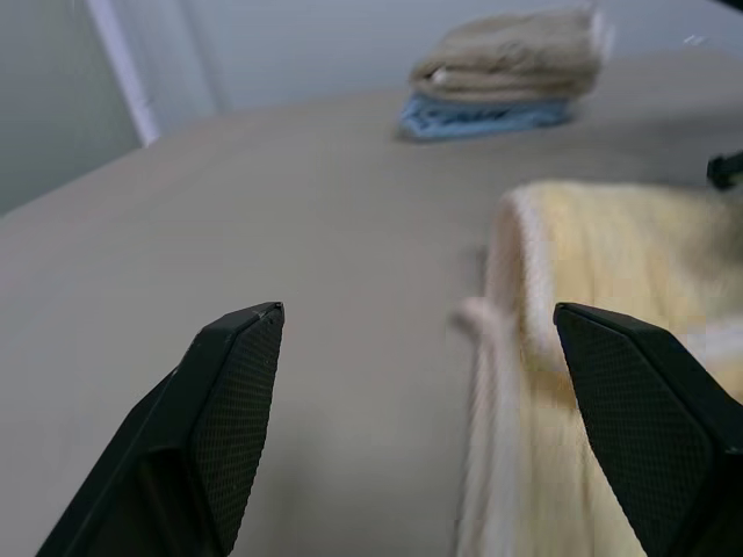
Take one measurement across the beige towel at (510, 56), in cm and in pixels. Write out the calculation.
True size ~ 14.1 cm
Endpoints: (420, 62), (604, 51)
Size in pixels = sqrt((604 - 420)**2 + (62 - 51)**2) = 184 px
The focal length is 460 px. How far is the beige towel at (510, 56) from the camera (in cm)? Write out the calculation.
Depth = focal length * true size / size in pixels = 460 * 14.1 / 184 = 35.2 cm
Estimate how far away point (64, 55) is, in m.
0.769
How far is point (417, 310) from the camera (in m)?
0.207
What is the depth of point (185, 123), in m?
0.897
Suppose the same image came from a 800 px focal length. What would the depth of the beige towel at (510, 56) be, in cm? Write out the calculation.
Depth = focal length * true size / size in pixels = 800 * 14.1 / 184 = 61.3 cm
